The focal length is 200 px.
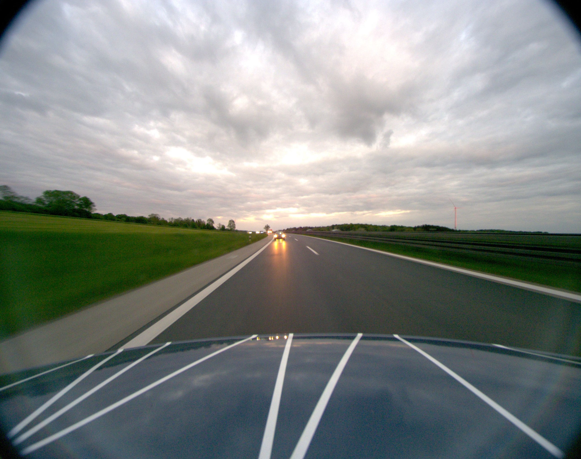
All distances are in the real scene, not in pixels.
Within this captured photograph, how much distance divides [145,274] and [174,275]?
3.89 ft

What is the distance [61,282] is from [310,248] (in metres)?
14.4

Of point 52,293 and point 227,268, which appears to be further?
point 227,268

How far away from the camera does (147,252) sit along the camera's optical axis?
435 inches

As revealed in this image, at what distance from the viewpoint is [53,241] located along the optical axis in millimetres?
8726

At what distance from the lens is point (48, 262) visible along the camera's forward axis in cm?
679

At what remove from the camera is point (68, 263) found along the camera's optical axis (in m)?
7.38

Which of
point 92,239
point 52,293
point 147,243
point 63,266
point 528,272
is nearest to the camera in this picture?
point 52,293

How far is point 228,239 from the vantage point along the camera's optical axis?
25.6m

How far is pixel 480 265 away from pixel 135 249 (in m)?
15.5

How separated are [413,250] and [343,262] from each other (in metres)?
4.46

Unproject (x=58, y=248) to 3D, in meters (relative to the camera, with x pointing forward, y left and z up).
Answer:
(8.39, 9.58, -0.69)

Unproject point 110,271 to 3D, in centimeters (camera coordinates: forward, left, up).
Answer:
(741, 657, -143)

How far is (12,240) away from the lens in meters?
7.84

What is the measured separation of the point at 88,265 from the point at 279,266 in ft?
23.3

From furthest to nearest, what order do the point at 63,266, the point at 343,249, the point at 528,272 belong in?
the point at 343,249
the point at 63,266
the point at 528,272

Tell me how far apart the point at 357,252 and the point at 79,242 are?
1509 centimetres

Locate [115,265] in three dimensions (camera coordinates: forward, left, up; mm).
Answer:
(8461, 7296, -1372)

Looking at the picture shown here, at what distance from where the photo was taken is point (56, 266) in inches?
270

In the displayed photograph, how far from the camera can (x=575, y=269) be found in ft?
15.2

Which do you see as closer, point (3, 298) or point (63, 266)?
point (3, 298)

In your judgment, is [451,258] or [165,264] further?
[451,258]

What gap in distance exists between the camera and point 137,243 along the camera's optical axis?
12.6 meters
